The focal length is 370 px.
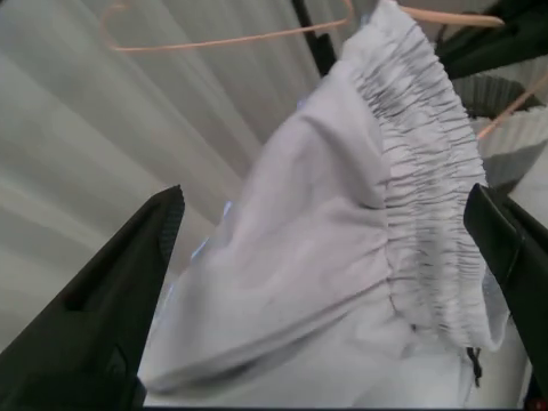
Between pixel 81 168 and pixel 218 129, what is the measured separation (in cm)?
48.7

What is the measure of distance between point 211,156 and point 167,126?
0.222 meters

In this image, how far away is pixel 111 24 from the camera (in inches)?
39.98

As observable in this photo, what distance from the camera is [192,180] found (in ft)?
4.580

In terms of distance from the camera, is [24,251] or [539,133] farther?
[24,251]

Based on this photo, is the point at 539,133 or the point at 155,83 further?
the point at 155,83

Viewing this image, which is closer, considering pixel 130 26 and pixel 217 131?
pixel 130 26

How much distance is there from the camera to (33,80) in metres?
0.932

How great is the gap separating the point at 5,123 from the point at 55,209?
25.4cm

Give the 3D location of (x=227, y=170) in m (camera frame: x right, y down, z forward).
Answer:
(-0.181, -0.138, 1.495)

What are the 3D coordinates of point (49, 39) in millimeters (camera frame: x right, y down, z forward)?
(-545, -405, 927)

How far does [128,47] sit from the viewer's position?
1066 mm

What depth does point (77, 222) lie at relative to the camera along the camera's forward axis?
1120 mm

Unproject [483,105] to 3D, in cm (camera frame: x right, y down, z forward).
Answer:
(67.1, -32.0, 114.6)

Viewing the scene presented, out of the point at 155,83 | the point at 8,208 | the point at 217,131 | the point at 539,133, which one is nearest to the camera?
the point at 539,133

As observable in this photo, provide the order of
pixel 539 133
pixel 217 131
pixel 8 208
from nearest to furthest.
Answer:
pixel 539 133 → pixel 8 208 → pixel 217 131

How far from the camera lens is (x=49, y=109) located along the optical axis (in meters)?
0.976

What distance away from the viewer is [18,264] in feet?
3.447

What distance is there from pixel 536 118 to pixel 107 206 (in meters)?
1.190

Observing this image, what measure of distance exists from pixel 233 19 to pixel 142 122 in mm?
475

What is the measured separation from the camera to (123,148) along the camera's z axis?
1156 millimetres

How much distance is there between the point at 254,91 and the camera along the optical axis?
1465 mm

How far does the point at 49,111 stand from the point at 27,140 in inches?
3.64
